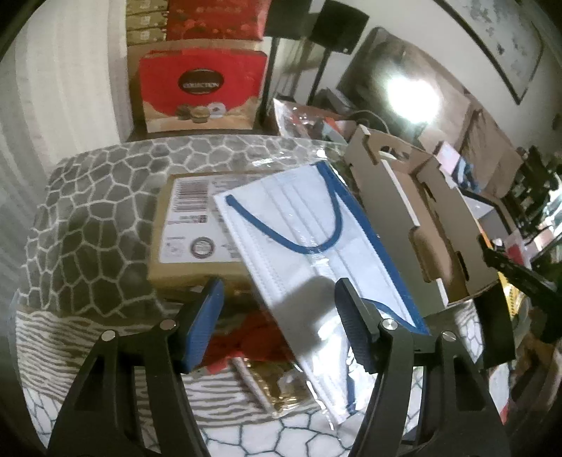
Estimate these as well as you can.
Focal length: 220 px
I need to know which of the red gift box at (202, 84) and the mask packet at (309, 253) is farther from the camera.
I'd go with the red gift box.
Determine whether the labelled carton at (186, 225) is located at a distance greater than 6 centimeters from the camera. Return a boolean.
True
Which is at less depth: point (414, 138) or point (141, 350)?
Closer: point (141, 350)
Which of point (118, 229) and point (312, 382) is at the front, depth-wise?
Point (312, 382), I think.
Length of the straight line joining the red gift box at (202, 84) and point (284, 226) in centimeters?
Close to 51.2 centimeters.
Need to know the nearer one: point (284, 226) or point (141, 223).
Should be point (284, 226).
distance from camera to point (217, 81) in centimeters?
Approximately 44.8 centimeters.
